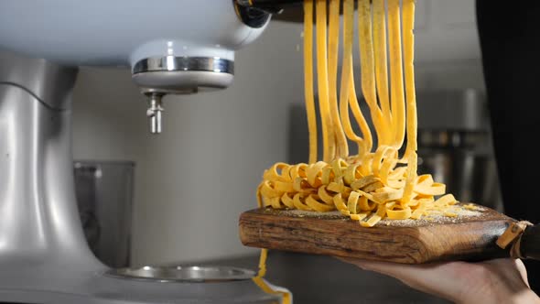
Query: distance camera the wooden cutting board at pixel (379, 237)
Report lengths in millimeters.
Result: Looks like 967 mm.
